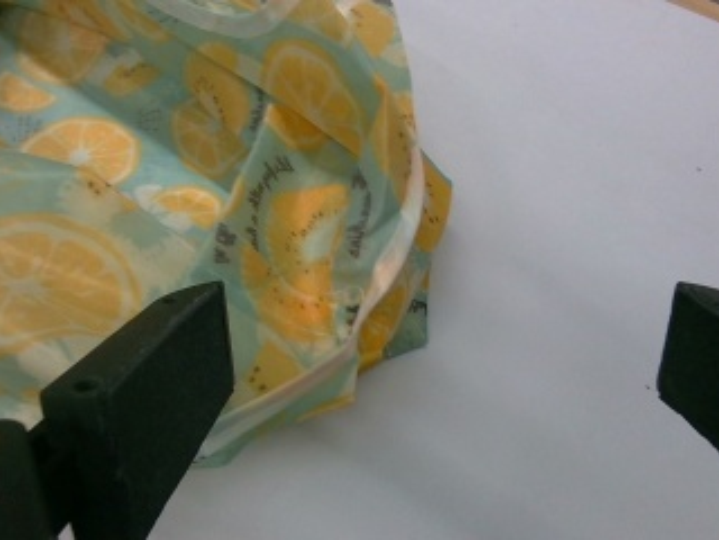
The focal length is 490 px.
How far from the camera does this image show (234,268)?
13.8cm

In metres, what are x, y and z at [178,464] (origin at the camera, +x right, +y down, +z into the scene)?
(-0.028, 0.030, 0.077)

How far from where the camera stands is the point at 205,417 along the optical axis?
0.09m

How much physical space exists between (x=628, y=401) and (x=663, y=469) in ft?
0.09

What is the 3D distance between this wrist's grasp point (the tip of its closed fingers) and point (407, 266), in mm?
48

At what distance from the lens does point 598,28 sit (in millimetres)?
319

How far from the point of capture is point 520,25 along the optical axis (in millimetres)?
315

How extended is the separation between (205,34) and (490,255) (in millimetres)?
144

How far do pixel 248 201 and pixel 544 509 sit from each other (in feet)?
0.46

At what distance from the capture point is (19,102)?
0.823 feet

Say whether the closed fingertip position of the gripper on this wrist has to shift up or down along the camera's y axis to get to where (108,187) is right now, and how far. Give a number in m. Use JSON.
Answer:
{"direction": "up", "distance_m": 0.031}

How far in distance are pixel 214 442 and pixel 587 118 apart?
0.26m

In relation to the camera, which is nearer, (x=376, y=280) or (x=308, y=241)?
(x=376, y=280)

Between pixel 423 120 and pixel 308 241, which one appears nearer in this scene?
pixel 308 241

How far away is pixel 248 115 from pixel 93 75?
10.2 cm

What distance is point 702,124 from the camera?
0.27 metres

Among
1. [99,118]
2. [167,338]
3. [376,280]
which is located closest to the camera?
[167,338]

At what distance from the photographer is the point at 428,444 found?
0.17 m

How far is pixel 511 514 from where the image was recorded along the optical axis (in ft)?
0.53

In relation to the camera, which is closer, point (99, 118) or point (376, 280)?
point (376, 280)

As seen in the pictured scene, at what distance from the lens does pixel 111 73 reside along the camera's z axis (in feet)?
0.83

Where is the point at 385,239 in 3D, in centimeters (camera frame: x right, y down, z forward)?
(0.8, -0.9, 14.3)

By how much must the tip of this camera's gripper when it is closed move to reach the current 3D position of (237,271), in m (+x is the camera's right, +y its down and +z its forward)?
(-0.052, -0.006, 0.027)

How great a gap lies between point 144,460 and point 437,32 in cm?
30.4

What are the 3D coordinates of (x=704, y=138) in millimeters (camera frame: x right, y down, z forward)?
(201, -77, 266)

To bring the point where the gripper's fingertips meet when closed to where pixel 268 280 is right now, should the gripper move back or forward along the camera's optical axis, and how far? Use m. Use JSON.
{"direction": "forward", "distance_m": 0.038}

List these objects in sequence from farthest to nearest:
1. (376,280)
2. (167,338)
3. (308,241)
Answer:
1. (308,241)
2. (376,280)
3. (167,338)
